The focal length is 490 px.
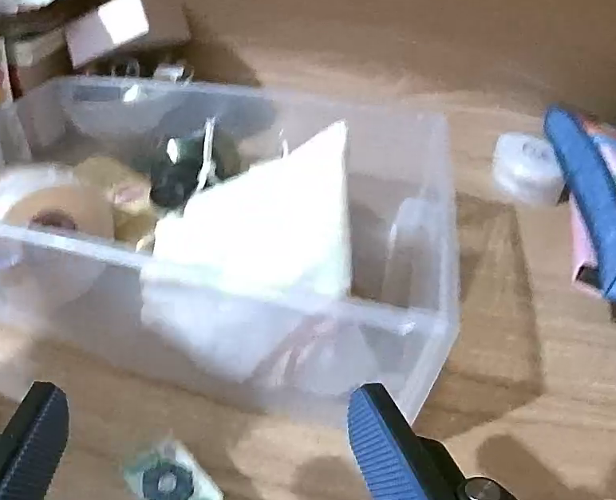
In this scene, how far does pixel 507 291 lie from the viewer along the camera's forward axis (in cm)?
27.2

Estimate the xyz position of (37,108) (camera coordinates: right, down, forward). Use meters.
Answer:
(-0.174, -0.096, 0.279)

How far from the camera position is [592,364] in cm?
23.2

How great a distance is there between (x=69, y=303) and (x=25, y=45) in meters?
0.22

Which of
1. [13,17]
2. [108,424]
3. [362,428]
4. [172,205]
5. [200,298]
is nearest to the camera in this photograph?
[362,428]

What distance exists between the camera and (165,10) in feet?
1.10

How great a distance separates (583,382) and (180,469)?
0.20 metres

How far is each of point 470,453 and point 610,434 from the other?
0.08 m

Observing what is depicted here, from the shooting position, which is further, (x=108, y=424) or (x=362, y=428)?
(x=108, y=424)

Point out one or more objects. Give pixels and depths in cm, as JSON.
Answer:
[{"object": "little green card", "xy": [171, 486], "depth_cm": 15.4}]

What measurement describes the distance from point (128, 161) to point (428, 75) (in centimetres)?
24.1

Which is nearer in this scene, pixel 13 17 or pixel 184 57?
pixel 13 17

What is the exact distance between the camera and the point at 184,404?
19.5 centimetres

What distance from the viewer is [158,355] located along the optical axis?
191mm

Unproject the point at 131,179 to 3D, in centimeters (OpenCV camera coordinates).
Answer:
(-10.3, -4.3, 27.5)

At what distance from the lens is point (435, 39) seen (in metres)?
0.35

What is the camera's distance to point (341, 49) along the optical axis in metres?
0.37

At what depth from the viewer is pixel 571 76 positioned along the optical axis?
1.117 feet
